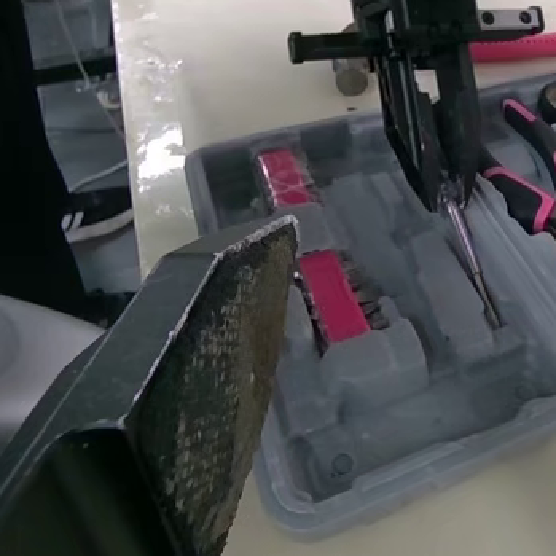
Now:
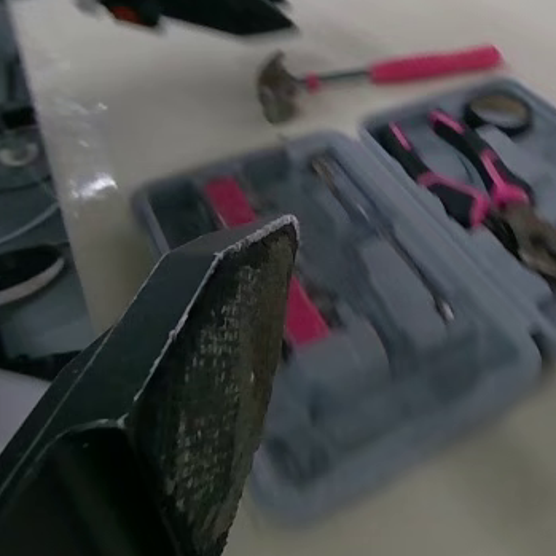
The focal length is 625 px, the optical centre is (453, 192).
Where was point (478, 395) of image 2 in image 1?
[519, 419]
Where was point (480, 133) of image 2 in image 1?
[555, 127]
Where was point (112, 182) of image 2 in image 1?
[179, 139]
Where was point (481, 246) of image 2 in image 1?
[542, 252]
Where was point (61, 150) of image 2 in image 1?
[132, 104]
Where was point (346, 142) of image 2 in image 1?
hidden
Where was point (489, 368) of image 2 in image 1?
[535, 390]
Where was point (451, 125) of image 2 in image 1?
[525, 115]
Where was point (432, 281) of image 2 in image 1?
[485, 284]
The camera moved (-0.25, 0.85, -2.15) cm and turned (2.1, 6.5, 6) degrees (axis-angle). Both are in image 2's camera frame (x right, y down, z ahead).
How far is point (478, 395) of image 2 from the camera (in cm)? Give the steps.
Match in image 1: (519, 419)
Lens distortion: small
Corrected for the turn = (519, 419) rotated by (-2.1, -6.5, -6) degrees = (473, 439)
Parallax in y = 439 - 395 = 44 px
Pixels from centre = 439 - 192 = 247 px
Depth = (focal length * move down - pixels from centre * move ahead) / parallax = (625 * 0.85 - 247 * (-2.15)) / 44 = (531.25 - (-531.05)) / 44 = 1062.3 / 44 = 24.1 cm
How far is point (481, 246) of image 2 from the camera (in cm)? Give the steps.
Match in image 1: (542, 252)
Lens distortion: small
Corrected for the turn = (542, 252) rotated by (-2.1, -6.5, -6) degrees = (478, 269)
Parallax in y = 269 - 246 = 23 px
Pixels from centre = 269 - 192 = 77 px
Depth = (focal length * move down - pixels from centre * move ahead) / parallax = (625 * 0.85 - 77 * (-2.15)) / 23 = (531.25 - (-165.55)) / 23 = 696.8 / 23 = 30.3 cm
